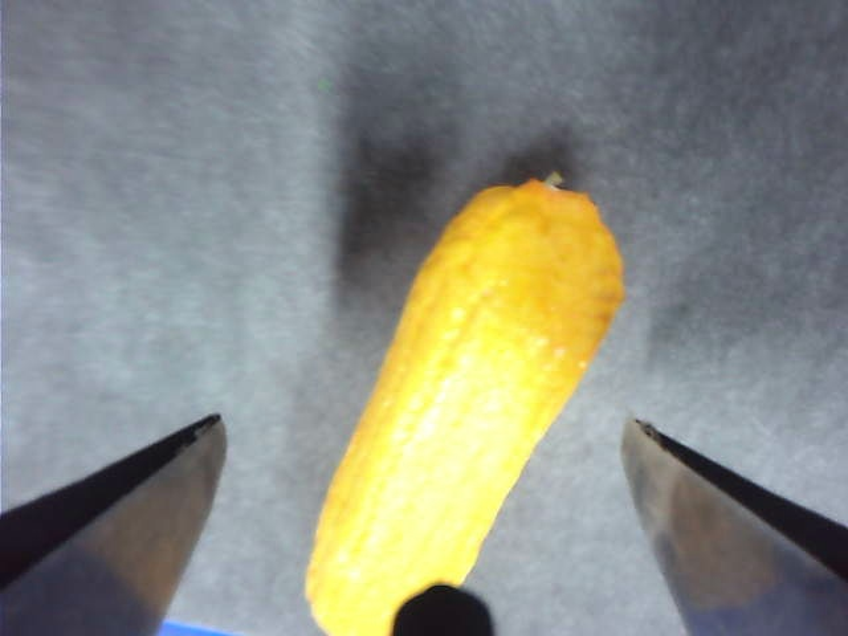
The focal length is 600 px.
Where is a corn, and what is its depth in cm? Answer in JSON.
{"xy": [469, 406], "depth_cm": 12.5}
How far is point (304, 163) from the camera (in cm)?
15.9
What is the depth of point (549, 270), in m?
0.117
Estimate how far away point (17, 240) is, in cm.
17.9
